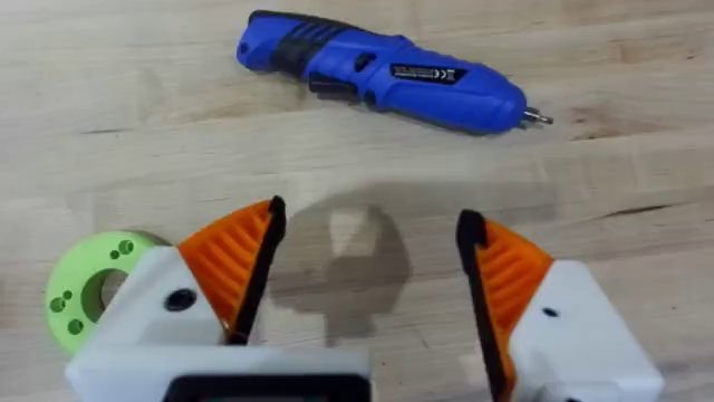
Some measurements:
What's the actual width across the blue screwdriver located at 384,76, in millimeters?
I'd estimate 51 millimeters.
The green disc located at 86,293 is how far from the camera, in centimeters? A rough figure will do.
Looks like 28 centimeters.
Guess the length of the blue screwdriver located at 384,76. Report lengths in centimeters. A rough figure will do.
20 centimeters end to end.
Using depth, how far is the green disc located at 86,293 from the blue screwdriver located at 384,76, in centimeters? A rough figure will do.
Best guess: 25 centimeters.
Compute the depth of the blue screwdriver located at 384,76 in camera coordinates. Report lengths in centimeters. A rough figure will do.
Depth: 27 centimeters.
